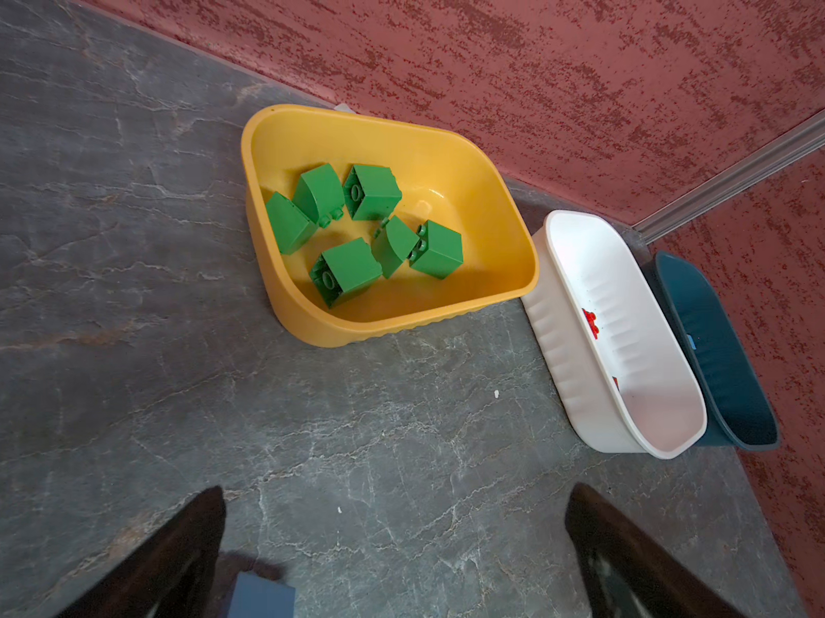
[request] Is the gripper pointing at the yellow-orange plastic tub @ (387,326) tightly enough, meaning within 3 cm?
[reply] Yes
[request] how far r the fingers from the blue brick
[reply] 13.3 cm in a straight line.
[request] Is the green studded bricks positioned to the left or right of the gripper in this frame?
[reply] Going by the photo, left.
[request] I'm the arm. In my wrist camera, how far is the green studded bricks above or below where I'm pointing?
[reply] 3.7 cm up in the tool frame.
[request] Suppose you drive the end effector forward by 26 cm. Would you still come up short of the yellow-orange plastic tub?
[reply] No
